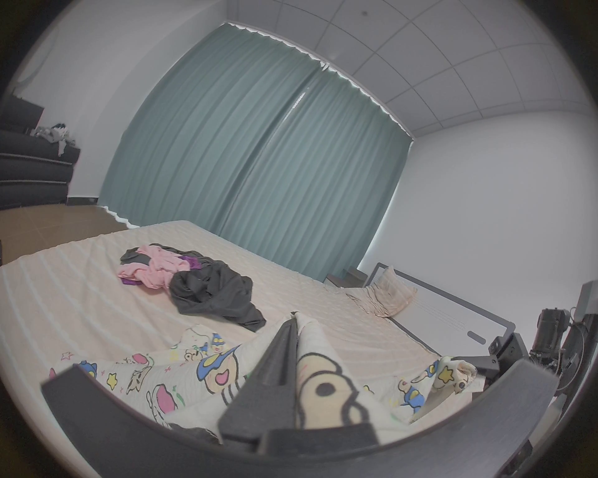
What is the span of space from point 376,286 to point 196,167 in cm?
214.3

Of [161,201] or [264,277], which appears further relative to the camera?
[161,201]

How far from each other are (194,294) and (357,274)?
1860 mm

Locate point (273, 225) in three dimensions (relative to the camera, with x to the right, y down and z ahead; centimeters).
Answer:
(-25.2, -13.7, 163.8)

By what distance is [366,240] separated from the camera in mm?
2007

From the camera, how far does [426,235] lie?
1.32m

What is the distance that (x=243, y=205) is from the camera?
59.95 inches

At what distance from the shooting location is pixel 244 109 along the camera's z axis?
4.392 ft

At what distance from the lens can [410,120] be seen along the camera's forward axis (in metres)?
1.67

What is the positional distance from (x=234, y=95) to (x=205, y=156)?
0.75 metres

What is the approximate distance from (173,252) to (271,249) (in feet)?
3.82

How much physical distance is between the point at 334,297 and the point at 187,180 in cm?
173.1

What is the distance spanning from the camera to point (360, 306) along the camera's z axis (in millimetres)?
1261

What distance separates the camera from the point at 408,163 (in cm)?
191.8

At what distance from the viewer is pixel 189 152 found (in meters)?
1.30

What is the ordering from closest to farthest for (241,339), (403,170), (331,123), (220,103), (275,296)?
(241,339) → (275,296) → (220,103) → (331,123) → (403,170)

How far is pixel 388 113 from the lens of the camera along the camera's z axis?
176.1 centimetres

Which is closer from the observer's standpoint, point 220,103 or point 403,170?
point 220,103

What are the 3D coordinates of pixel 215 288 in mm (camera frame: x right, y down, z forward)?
(-255, 155, 455)

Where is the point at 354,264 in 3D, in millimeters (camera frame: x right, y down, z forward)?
(737, 339, 2029)

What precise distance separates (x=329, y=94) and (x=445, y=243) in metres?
2.05

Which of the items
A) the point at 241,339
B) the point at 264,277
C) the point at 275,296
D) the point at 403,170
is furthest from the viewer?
the point at 403,170

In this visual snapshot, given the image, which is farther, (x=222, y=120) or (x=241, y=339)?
(x=222, y=120)
